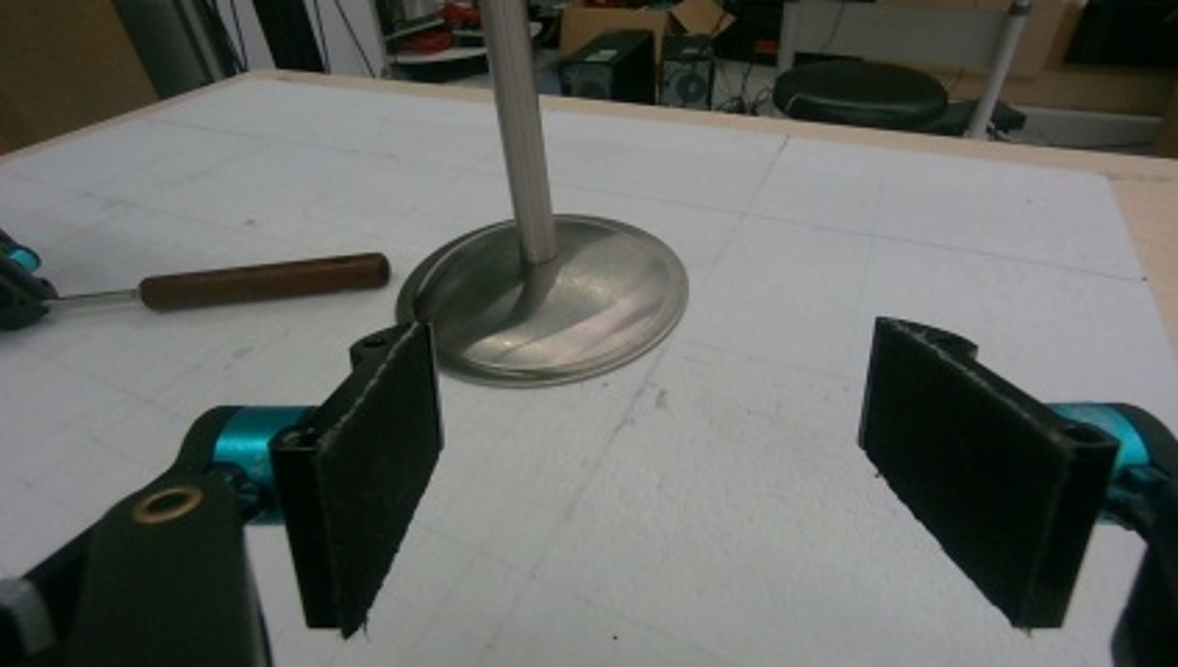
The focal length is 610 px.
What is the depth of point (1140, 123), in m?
1.861
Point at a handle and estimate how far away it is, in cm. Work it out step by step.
Location: (357, 270)
Endpoints: (139, 295), (388, 269)
Size in the image = √((388 − 139)² + (295 − 269)²) = 250 px
True size ≈ 12.6 cm
Distance from the camera = focal length × true size ÷ size in the image = 610 × 12.6 ÷ 250 = 30.7 cm
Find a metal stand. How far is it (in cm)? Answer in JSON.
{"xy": [551, 295], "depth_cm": 28.9}
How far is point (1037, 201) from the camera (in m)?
0.352
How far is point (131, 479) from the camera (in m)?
0.228
